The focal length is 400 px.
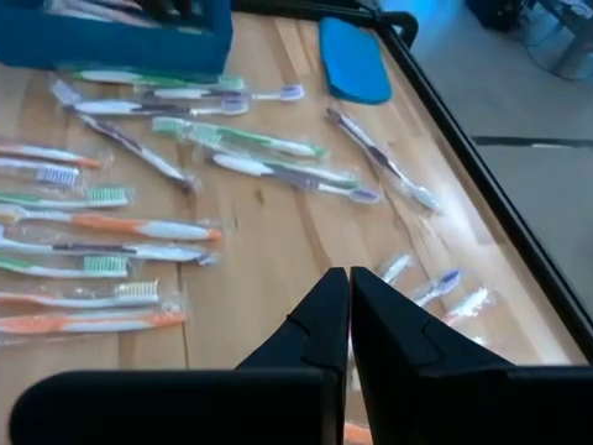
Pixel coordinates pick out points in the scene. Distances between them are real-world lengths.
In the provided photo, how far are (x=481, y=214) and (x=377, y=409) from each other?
0.433m

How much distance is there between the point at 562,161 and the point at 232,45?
2308 mm

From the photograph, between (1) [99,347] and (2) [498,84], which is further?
(2) [498,84]

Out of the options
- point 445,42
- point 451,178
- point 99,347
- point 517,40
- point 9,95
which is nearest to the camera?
point 99,347

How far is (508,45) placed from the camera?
3030 millimetres

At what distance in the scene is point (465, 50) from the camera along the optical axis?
2797 millimetres

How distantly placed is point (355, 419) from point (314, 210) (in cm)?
19.6

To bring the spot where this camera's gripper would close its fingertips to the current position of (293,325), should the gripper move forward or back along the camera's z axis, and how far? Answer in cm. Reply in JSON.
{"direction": "back", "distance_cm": 3.6}

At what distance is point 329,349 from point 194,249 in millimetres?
299

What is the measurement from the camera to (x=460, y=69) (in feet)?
8.499

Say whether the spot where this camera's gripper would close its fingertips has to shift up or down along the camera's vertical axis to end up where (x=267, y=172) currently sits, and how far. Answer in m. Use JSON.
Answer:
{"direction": "up", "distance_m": 0.069}

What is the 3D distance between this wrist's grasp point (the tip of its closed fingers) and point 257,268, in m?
0.249

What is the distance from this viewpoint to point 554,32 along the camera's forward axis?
10.392ft

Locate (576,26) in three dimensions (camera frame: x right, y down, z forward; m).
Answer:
(2.142, -1.500, 2.927)

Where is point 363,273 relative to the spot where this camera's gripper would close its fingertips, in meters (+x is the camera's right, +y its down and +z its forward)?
(0.000, -0.005, -0.007)

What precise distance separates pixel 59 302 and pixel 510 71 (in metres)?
3.197

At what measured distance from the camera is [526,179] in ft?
6.629

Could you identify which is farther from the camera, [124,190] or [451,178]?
[451,178]

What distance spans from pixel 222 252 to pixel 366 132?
0.256 metres

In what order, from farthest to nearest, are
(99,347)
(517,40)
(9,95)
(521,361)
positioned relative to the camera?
(517,40)
(9,95)
(521,361)
(99,347)

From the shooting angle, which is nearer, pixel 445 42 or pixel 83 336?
pixel 83 336

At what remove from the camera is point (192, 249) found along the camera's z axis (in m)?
0.347

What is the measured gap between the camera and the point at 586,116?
2.594 meters

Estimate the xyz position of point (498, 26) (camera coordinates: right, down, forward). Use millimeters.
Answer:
(1631, -1581, 3129)

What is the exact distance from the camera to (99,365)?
279 millimetres

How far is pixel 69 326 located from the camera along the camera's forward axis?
0.287 metres

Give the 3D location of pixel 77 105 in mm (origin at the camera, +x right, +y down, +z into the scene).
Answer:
(-218, -116, 410)
